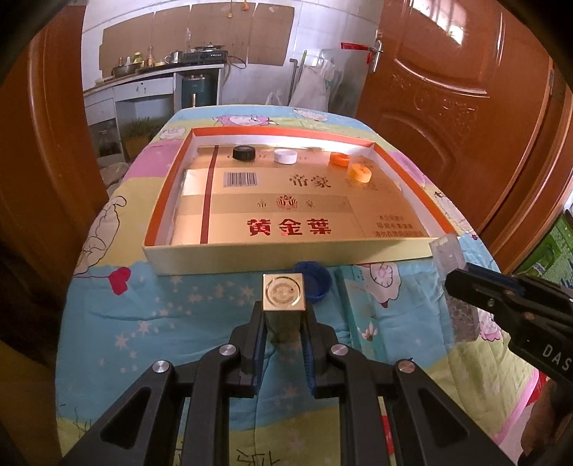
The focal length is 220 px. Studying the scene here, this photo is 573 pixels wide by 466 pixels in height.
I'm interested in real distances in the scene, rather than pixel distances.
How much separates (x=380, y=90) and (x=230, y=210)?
0.990m

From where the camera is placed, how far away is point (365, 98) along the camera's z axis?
0.840 m

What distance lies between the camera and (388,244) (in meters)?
0.167

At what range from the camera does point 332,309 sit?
15.3 centimetres

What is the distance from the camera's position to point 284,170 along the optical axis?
25.2 centimetres

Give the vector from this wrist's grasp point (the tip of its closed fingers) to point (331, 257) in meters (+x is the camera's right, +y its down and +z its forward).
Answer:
(0.036, -0.029, 0.035)

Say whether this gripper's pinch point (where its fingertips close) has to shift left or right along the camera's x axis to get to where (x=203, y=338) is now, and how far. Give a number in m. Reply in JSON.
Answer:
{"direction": "left", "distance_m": 0.051}

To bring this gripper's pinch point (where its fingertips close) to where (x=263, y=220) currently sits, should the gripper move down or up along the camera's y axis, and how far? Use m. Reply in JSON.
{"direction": "up", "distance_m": 0.062}

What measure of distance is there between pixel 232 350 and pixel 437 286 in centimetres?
20.1

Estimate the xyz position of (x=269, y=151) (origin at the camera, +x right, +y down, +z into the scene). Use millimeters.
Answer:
(-21, -142, 291)

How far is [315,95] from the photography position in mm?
1165

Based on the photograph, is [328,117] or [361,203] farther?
[328,117]

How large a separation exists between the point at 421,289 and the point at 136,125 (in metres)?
2.134

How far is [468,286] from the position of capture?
101 millimetres

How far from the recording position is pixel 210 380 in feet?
0.201

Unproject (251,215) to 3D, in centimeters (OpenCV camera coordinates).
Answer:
(-3.0, -3.2, 19.9)

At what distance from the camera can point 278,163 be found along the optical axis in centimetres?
26.3

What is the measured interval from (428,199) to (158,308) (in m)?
0.309

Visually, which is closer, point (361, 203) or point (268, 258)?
point (268, 258)

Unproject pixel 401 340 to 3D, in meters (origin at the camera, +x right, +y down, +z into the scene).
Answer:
(0.089, 0.069, 0.141)

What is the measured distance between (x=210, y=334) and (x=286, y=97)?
2095 millimetres

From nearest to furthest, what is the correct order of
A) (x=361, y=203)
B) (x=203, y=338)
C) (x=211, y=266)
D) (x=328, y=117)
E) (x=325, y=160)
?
(x=203, y=338)
(x=211, y=266)
(x=361, y=203)
(x=325, y=160)
(x=328, y=117)

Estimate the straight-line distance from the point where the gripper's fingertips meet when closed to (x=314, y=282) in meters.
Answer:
0.037

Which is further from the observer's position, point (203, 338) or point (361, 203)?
point (361, 203)

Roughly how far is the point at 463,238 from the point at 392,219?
148mm

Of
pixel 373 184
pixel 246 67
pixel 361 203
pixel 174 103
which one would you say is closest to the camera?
pixel 361 203

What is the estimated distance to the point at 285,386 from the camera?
0.114 meters
